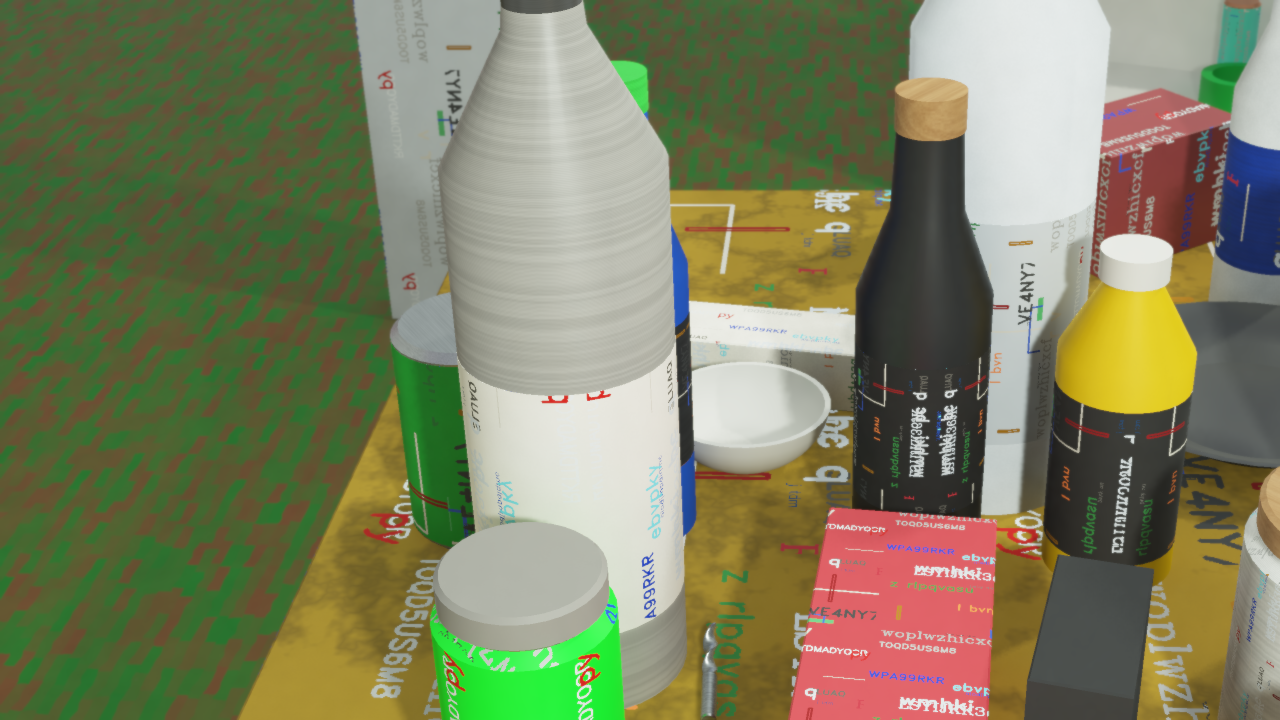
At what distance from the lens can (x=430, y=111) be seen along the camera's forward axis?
7.969ft

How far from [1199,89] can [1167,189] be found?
160.5 cm

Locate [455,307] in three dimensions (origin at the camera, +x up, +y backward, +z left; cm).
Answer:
(2.0, -67.7, 7.1)

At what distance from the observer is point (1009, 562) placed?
0.821 meters

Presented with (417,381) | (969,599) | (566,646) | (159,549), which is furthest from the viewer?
(159,549)

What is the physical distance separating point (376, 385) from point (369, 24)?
49.4cm

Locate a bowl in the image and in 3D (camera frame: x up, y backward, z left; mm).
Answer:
[755, 416], at (-30, -938, -62)

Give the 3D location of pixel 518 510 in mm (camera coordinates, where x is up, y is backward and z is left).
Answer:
(-60, -695, 48)

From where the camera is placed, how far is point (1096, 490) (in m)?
0.774

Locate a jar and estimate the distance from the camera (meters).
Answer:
(526, 627), 0.608 meters

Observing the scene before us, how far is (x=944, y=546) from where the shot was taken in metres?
0.715

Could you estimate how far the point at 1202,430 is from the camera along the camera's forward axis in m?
0.910

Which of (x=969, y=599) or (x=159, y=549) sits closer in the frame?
(x=969, y=599)

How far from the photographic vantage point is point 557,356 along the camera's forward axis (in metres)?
0.656

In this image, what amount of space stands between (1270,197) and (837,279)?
0.263m

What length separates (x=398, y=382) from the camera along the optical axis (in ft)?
2.696

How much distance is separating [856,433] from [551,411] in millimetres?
183

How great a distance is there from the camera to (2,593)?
2019 millimetres
